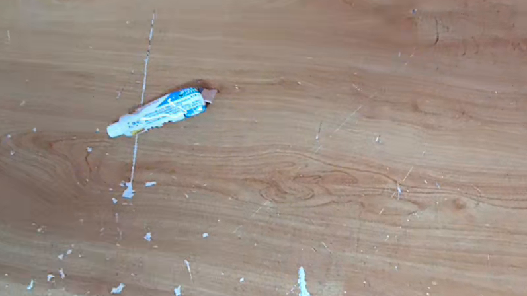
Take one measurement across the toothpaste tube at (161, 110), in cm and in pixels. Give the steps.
Real size ≈ 10.0 cm
Edge pixels: (107, 129), (216, 92)
Size in pixels = √((216 - 107)² + (129 - 92)²) = 115 px
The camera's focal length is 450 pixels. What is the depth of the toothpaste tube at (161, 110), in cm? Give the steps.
Distance = focal length × real size / size in pixels = 450 × 10.0 / 115 = 39.1 cm
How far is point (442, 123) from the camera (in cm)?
36.8
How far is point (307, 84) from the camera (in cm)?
39.6
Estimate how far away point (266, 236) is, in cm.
36.1
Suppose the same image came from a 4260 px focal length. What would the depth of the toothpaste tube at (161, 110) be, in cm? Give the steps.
Distance = focal length × real size / size in pixels = 4260 × 10.0 / 115 = 370.4 cm
